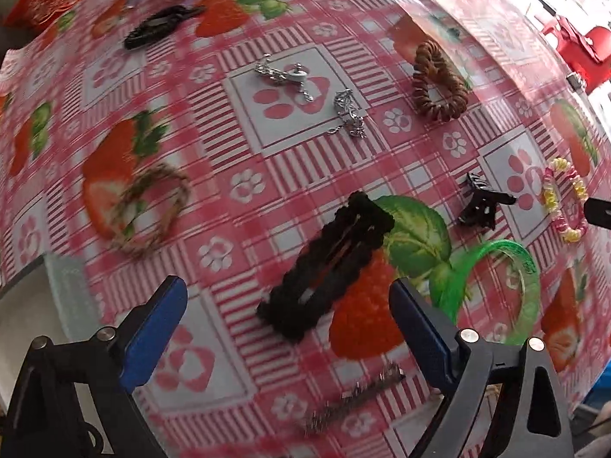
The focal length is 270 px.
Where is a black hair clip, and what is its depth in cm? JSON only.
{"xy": [335, 257], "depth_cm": 13.1}
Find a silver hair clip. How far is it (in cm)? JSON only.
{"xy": [361, 394], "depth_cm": 11.1}
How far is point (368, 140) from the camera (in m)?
0.15
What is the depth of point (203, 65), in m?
0.17
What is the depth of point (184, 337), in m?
0.13
